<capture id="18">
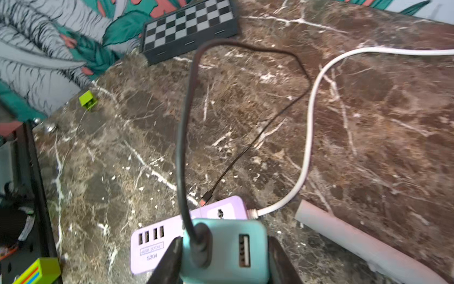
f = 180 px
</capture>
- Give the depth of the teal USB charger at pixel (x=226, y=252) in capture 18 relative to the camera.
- From the lens, the teal USB charger at pixel (x=226, y=252) in capture 18 is about 82 millimetres away.
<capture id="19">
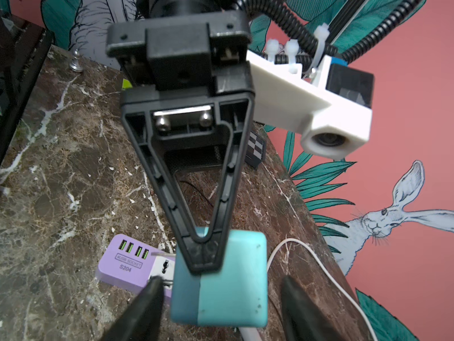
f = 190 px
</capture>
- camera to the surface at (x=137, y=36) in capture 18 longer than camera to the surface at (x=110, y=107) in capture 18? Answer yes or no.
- yes
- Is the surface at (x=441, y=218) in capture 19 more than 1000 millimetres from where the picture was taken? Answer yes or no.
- no
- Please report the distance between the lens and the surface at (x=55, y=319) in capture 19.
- Relative to the camera, the surface at (x=55, y=319) in capture 19 sits at a depth of 194 millimetres.
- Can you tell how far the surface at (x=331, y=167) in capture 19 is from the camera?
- From the look of it, the surface at (x=331, y=167) in capture 19 is 625 millimetres from the camera.
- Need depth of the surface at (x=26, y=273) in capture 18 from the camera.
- The surface at (x=26, y=273) in capture 18 is at a depth of 252 millimetres.
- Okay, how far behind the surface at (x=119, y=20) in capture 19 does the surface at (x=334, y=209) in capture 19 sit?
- Subtracting the depth of the surface at (x=119, y=20) in capture 19 from that of the surface at (x=334, y=209) in capture 19 gives 134 millimetres.
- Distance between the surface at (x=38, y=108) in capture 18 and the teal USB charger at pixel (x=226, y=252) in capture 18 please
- The estimated distance from the teal USB charger at pixel (x=226, y=252) in capture 18 to the surface at (x=38, y=108) in capture 18 is 672 millimetres.
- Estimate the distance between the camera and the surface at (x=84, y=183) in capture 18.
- The scene depth at the surface at (x=84, y=183) in capture 18 is 339 millimetres.
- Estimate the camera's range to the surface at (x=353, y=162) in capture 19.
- Looking through the camera, the surface at (x=353, y=162) in capture 19 is about 580 millimetres away.
